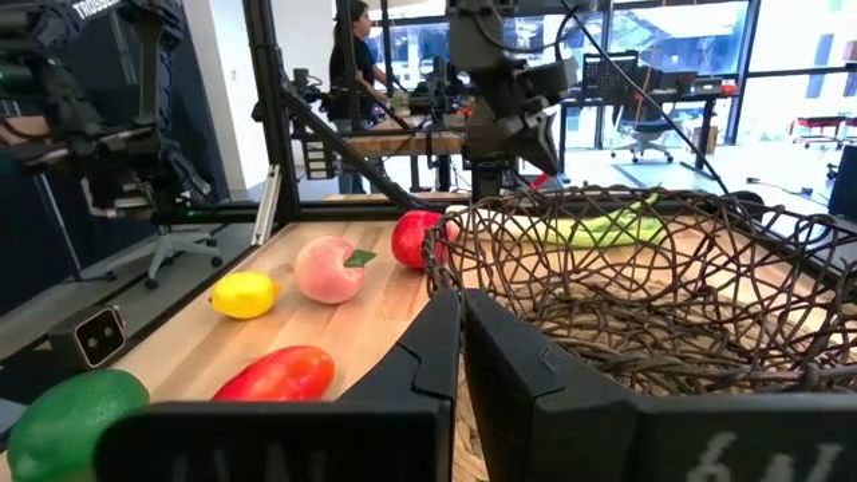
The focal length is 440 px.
Would a small rightward step of the gripper, as seen by the wrist camera, shrink its side-to-side gap to the lemon? Answer: no
For someone being photographed and looking back at this camera, is the lemon on their left or right? Answer: right
Suppose the pink fruit located at <328, 281> is slid to the left in the camera's view while the gripper stays still. Relative to the gripper, is the pink fruit located at <328, 281> moving toward it or away from it? Answer: away from it
